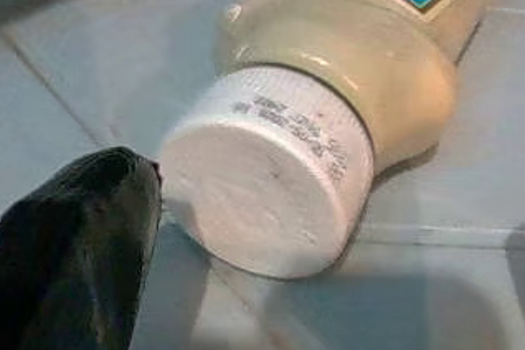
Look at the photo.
The range from the camera to the bottle at (335,89) is 12.7 cm.
For the white cap, the width is 3.6 cm.
Measured from the camera, the white cap is 11.5 cm away.
